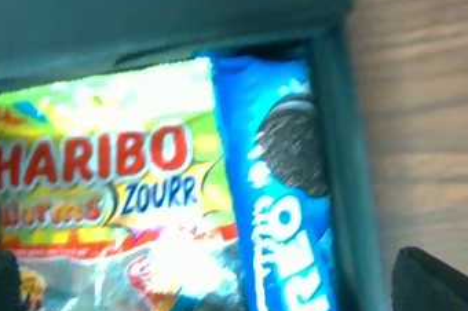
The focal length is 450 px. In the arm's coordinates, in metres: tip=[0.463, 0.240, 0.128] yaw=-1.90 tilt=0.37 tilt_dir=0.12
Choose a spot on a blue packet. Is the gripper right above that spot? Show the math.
Blue packet: pixel (278, 183)
Where the gripper would land: (238, 185)
Gap right in the image ≈ 0.017 m
Gap up in the image ≈ 0.003 m
Image right, in the arm's axes = (cos(yaw), sin(yaw)) = (cos(-1.90), sin(-1.90)) = (-0.323, -0.946)
Image up, in the arm's axes = (-sin(yaw), cos(yaw)) = (0.946, -0.323)
Move = gap right · image right + gap up · image up = 0.017 · (-0.323, -0.946) + 0.003 · (0.946, -0.323) = (-0.003, -0.017) m
Target = tip + move = (0.463, 0.240) + (-0.003, -0.017) = (0.460, 0.223) m
Distance to move = √((-0.003)² + (-0.017)²) = 0.017 m
Lined up (within 0.02 m)? 0.017 < 0.02, so yes
